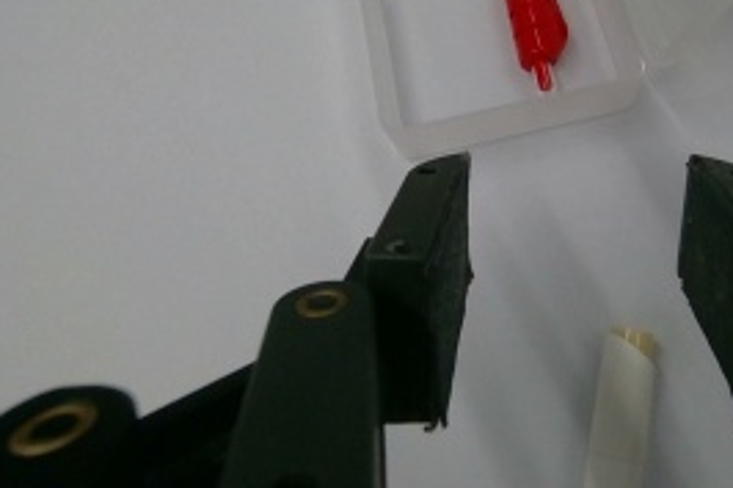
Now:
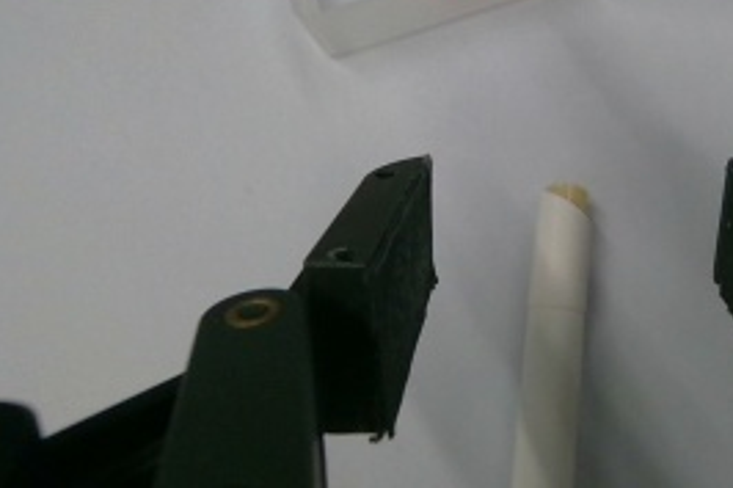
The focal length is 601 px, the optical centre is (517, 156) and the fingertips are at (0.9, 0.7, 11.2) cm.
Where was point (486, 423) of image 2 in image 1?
out of view
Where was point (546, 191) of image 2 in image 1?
[614, 332]
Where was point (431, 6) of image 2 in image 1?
[509, 122]
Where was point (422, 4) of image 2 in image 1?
[501, 120]
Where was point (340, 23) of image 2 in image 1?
[420, 137]
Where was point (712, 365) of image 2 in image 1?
out of view
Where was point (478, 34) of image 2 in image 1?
[551, 150]
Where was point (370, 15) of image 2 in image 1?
[451, 129]
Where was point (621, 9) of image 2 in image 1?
[693, 138]
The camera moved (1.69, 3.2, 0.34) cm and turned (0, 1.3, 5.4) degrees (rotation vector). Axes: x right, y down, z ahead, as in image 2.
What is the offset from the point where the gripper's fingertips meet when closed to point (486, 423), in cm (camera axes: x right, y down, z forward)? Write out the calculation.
Match in image 1: out of view, so can't triangulate
Depth: about 13.1 cm
Right of the camera = (x - centre x) * depth / focal length = (486 - 517) * 13.1 / 601 = -0.7 cm
Down from the camera = (y - centre y) * depth / focal length = (423 - 156) * 13.1 / 601 = 5.8 cm
Offset = (right, down, depth) - fingertips = (-0.7, 5.8, 13.1) - (0.9, 0.7, 11.2) = (-1.6, 5.1, 1.9) cm
Between the fingers? no
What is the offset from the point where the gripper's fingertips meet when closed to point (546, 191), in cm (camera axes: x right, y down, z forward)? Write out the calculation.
Match in image 1: (614, 332)
Lens distortion: small
Without the rotation = (614, 332) rotated by (0, -1.3, -5.4) degrees = (616, 322)
Parallax in y = 322 - 191 = 131 px
Pixels from centre = 322 - 156 = 166 px
Depth = (focal length * move down - pixels from centre * move ahead) / parallax = (601 * 3.2 - 166 * 0.34) / 131 = (1923.2 - 56.44) / 131 = 1866.76 / 131 = 14.3 cm
Right of the camera = (x - centre x) * depth / focal length = (546 - 517) * 14.3 / 601 = 0.7 cm
Down from the camera = (y - centre y) * depth / focal length = (191 - 156) * 14.3 / 601 = 0.8 cm
Offset = (right, down, depth) - fingertips = (0.7, 0.8, 14.3) - (0.9, 0.7, 11.2) = (-0.2, 0.1, 3.1) cm
Between the fingers? no
